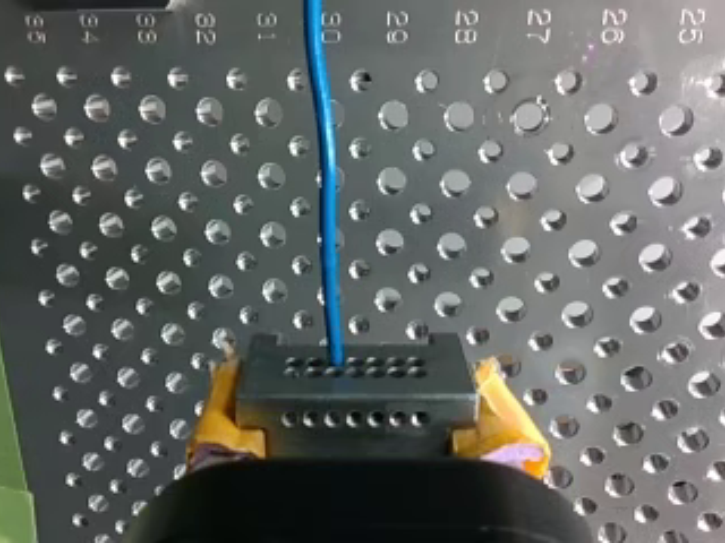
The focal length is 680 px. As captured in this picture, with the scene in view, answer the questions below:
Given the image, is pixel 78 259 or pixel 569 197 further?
pixel 78 259

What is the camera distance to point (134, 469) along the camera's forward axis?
27.4 cm

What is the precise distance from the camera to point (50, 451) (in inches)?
10.91

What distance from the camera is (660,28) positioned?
190 mm

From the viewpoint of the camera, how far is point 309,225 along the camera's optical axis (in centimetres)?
22.6

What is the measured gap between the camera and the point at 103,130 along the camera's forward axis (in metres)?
0.230

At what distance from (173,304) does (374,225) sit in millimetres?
81

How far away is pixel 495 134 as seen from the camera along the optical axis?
0.677ft

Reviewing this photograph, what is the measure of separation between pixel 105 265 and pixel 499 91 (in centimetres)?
14.9

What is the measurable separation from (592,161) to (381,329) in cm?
8.5

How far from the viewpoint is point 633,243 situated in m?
0.208

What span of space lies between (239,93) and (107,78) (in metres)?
0.045

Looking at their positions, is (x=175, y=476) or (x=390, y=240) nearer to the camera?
(x=390, y=240)

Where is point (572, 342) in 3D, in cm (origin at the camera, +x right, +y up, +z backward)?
(6.7, -2.3, -22.1)

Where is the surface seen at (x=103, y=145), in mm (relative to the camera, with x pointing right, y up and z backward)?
(-88, 43, -232)

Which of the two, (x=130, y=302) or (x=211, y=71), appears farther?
(x=130, y=302)

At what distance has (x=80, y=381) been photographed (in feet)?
0.864

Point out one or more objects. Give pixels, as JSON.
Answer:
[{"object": "blue cable", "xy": [322, 191]}]
